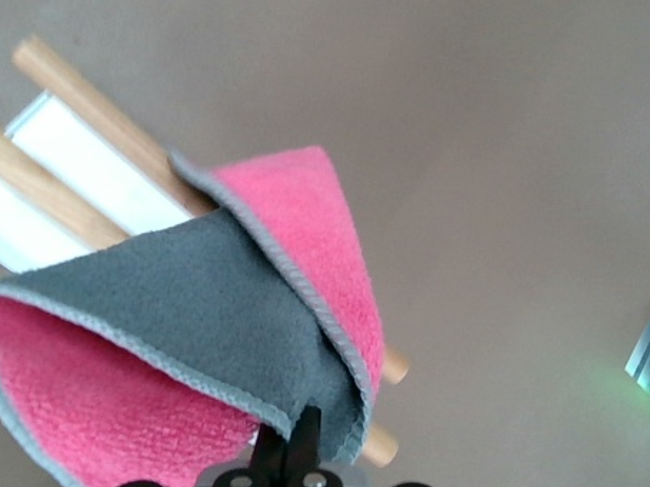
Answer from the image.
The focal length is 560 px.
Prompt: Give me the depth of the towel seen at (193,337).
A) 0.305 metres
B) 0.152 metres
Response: B) 0.152 metres

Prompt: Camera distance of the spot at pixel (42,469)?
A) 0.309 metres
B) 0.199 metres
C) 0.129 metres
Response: A) 0.309 metres

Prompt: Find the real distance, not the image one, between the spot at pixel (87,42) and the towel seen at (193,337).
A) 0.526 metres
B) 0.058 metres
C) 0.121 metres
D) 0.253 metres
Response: D) 0.253 metres

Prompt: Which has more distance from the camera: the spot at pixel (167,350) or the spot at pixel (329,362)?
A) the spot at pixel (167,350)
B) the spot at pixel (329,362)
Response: B) the spot at pixel (329,362)

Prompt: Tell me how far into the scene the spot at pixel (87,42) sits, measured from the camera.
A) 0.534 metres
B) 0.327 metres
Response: B) 0.327 metres

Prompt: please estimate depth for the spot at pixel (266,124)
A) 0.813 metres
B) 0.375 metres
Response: B) 0.375 metres

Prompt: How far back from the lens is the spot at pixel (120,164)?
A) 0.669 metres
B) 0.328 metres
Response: B) 0.328 metres

